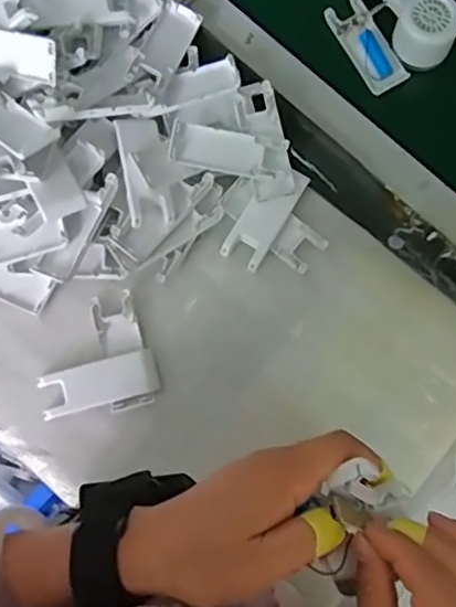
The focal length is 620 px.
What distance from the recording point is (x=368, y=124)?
1.964 feet

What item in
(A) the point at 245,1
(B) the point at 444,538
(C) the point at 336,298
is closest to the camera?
(B) the point at 444,538

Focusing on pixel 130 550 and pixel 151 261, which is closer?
pixel 130 550

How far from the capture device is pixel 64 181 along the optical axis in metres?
0.544

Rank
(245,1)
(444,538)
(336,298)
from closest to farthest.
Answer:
(444,538) < (336,298) < (245,1)

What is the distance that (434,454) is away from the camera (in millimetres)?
538

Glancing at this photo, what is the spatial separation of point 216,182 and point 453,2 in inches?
11.07

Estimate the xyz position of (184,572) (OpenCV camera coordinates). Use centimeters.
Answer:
(-2.0, 12.9, 30.5)

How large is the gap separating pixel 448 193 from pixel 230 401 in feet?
0.936

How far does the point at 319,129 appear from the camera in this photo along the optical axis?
593 mm

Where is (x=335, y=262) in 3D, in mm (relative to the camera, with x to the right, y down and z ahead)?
(99, -38, 563)

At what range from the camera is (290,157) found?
1.883ft

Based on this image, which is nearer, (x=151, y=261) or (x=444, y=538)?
(x=444, y=538)

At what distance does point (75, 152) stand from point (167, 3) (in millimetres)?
177

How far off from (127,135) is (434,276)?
314 millimetres

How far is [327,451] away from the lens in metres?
0.325

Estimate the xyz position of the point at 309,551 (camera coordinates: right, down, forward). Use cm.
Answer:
(4.0, 11.9, 30.0)

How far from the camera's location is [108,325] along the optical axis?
0.574 m

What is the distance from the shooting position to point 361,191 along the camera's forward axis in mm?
588

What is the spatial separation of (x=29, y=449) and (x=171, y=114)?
0.334 meters

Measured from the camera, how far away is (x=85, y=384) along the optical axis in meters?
0.563

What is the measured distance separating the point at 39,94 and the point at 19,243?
0.140 meters
